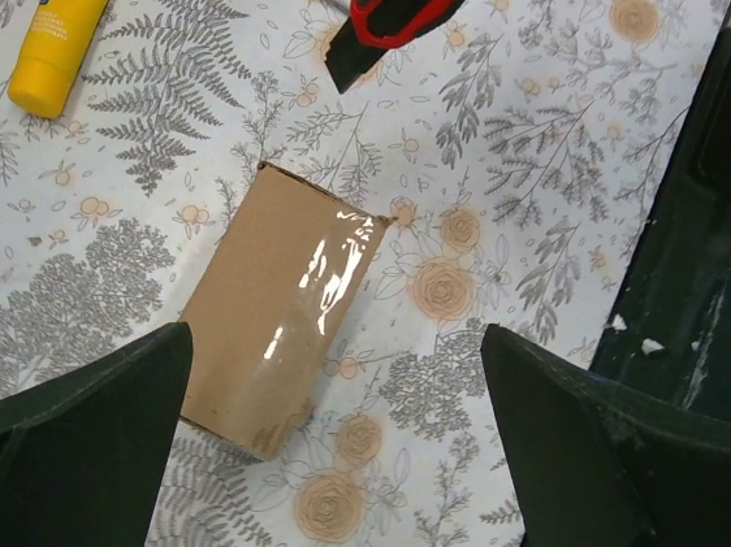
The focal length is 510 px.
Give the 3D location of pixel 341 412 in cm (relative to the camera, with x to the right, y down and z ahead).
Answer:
(-1.4, 8.3, 30.3)

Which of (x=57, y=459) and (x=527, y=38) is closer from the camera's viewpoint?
(x=57, y=459)

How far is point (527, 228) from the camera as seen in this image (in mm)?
344

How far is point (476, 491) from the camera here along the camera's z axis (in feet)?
1.008

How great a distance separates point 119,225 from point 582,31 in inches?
13.80

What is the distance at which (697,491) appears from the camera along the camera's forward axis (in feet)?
0.205

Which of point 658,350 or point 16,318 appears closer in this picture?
point 16,318

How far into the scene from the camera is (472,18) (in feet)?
1.200

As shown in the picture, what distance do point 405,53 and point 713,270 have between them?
261mm

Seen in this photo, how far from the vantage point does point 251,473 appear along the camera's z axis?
11.35 inches

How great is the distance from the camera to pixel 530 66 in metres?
0.366

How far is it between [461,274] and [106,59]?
0.266 meters

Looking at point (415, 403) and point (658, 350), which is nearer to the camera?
point (415, 403)

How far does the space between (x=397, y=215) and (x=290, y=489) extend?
17.8 cm

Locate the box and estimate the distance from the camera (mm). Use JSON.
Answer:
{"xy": [277, 309], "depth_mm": 205}

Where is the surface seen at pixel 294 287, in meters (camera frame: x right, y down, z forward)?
(-0.029, 0.006, 0.208)

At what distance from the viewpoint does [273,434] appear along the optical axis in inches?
7.72

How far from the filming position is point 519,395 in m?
0.122
